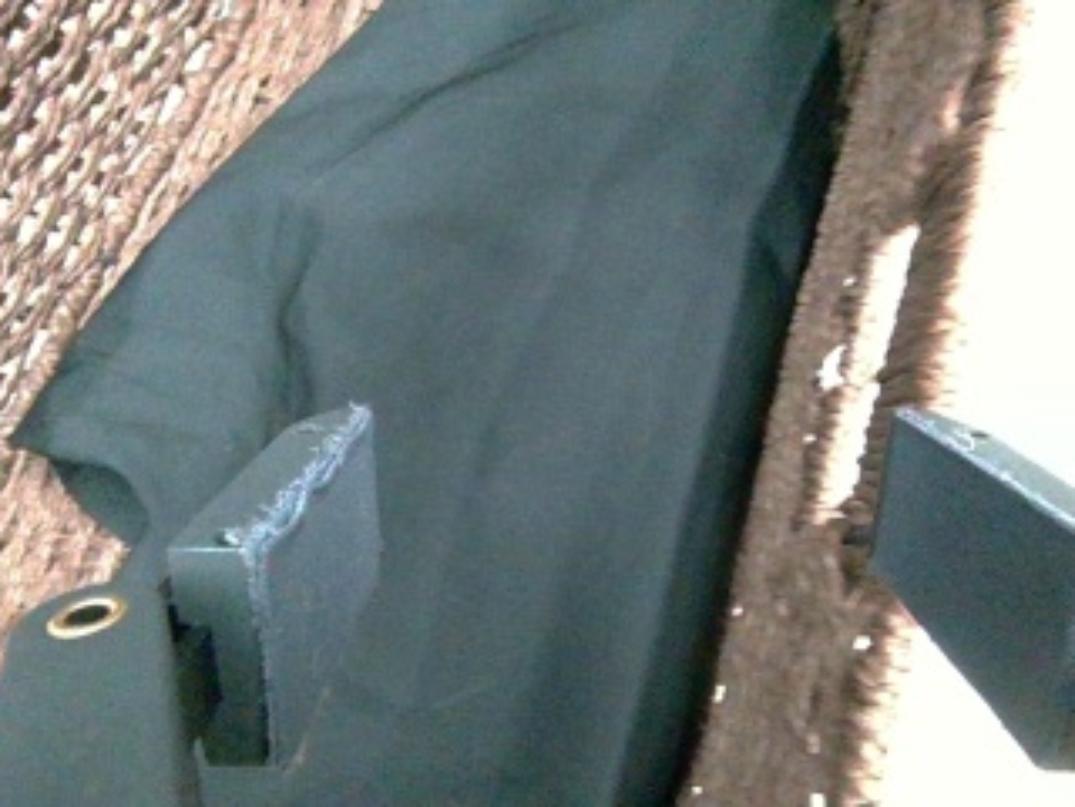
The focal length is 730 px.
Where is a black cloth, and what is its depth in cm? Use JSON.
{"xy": [488, 253], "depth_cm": 20.9}
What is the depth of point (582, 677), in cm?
19.5
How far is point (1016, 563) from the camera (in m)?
0.075
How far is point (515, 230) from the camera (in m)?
0.211
